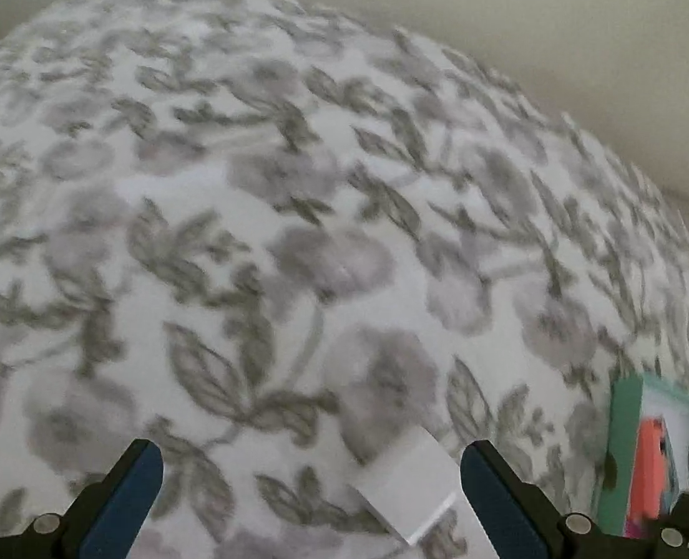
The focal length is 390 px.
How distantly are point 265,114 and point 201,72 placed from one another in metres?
0.091

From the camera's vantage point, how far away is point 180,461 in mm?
158

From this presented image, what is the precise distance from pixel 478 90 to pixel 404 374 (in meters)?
0.308

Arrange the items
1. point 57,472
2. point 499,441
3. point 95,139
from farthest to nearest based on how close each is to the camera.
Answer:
point 95,139
point 499,441
point 57,472

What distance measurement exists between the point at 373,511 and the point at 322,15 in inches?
18.62

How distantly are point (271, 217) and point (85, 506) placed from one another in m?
0.189

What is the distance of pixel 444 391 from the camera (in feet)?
0.653

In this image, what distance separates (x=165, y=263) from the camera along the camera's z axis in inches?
7.97

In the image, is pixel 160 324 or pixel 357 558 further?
pixel 160 324

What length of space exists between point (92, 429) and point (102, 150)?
20.0cm

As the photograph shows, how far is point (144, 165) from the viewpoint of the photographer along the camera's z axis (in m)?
0.233

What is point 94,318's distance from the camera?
0.180 m

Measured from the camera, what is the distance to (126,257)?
0.656 feet

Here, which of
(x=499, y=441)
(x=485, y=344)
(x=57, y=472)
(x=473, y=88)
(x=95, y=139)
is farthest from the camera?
(x=473, y=88)

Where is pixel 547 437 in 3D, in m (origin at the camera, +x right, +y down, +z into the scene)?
(0.128, 0.091, 0.198)

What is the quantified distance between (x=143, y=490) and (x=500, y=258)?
24.0cm

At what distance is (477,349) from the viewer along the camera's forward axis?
0.214 metres

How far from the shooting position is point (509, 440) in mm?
193

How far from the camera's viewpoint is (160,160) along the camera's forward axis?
237 millimetres

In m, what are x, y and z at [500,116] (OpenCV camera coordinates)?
(0.153, -0.163, 0.330)

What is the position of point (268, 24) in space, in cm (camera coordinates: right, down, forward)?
(-7.4, -28.4, 34.7)

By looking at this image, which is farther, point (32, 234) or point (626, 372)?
point (626, 372)
